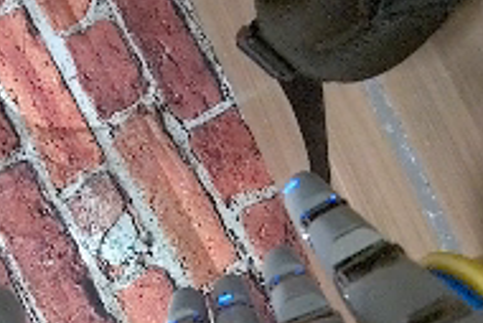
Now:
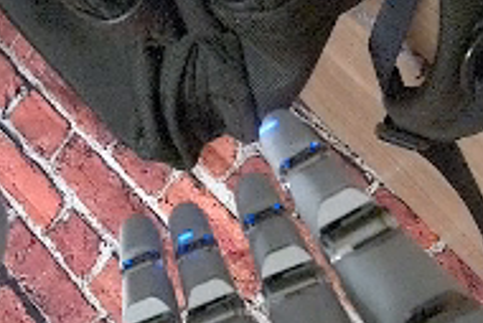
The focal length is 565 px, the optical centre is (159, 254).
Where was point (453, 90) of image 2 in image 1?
[347, 6]
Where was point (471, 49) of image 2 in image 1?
out of view
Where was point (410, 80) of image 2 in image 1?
out of view
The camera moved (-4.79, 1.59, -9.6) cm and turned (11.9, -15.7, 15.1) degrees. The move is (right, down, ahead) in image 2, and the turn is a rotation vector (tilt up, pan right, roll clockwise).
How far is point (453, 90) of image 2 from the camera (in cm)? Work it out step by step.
Match in image 1: (347, 6)
Lens distortion: small, but non-square pixels can throw off triangulation
Depth by eye ≈ 26.4 cm
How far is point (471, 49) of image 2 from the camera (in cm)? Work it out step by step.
Match in image 1: out of view, so can't triangulate
Depth by eye ≈ 24.0 cm
